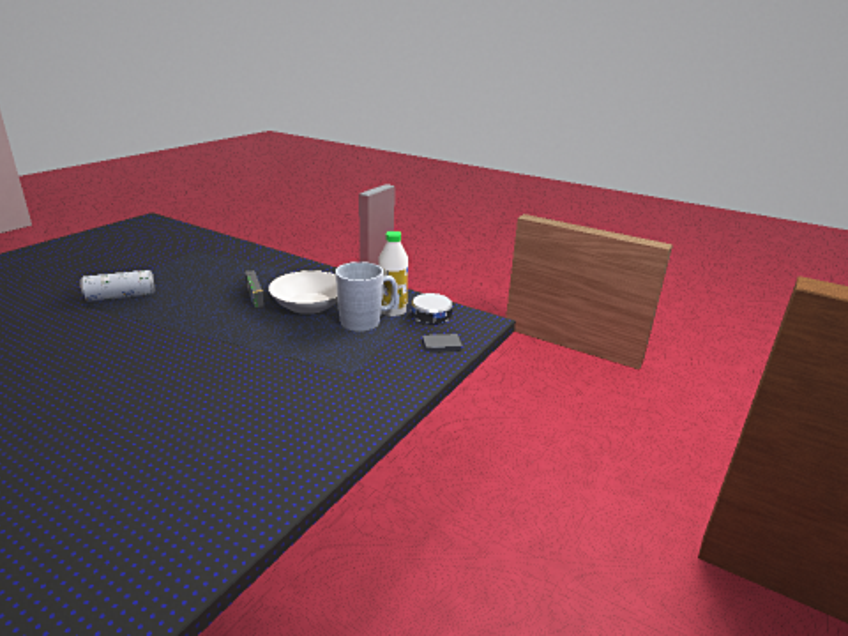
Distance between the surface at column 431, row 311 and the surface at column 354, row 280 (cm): 17.4cm
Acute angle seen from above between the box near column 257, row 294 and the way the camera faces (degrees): 24 degrees
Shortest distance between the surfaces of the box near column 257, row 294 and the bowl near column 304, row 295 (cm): 1.5cm
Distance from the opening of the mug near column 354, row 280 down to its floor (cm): 10.7cm
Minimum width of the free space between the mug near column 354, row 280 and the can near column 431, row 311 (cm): 3.5cm
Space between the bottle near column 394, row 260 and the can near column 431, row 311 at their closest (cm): 1.3cm
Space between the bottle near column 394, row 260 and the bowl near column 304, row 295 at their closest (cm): 6.8cm
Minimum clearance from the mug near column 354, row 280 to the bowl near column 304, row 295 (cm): 1.2cm
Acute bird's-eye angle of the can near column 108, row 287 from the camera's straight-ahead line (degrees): 67 degrees
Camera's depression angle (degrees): 27 degrees
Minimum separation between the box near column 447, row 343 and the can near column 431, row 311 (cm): 5.7cm
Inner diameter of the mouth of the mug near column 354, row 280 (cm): 8.5cm
